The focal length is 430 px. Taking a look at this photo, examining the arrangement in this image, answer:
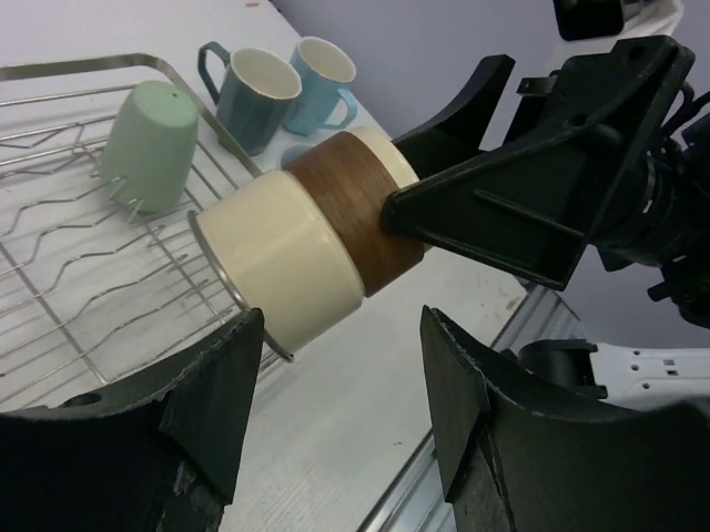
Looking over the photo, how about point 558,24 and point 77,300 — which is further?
point 77,300

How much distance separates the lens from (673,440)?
0.036 metres

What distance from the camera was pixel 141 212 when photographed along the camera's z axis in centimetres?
44.0

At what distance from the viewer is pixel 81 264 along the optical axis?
0.391 m

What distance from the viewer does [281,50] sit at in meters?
0.714

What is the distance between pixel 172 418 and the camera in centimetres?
7.7

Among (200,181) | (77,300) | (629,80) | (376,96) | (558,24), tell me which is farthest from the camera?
(376,96)

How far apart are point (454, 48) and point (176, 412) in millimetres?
728

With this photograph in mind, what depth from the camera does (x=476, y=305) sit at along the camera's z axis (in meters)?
0.637

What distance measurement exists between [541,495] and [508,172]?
5.16 inches

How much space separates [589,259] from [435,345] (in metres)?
0.665

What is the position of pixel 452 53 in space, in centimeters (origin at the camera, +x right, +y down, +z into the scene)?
(14.3, -34.3, 68.2)

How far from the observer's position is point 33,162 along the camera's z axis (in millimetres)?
415

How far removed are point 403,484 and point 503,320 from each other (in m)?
0.307

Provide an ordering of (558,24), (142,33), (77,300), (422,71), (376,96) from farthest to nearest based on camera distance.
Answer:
1. (376,96)
2. (422,71)
3. (142,33)
4. (77,300)
5. (558,24)

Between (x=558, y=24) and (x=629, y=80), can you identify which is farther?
(x=558, y=24)

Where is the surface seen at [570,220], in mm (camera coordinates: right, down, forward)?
(85, -20, 175)

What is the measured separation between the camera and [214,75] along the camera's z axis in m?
0.604

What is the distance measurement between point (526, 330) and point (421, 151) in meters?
0.503

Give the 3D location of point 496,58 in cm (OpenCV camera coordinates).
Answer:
(7.5, -11.7, 23.8)

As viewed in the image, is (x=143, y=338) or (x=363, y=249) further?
(x=143, y=338)

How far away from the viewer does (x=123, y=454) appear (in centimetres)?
6.3

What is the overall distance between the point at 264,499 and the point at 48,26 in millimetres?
581
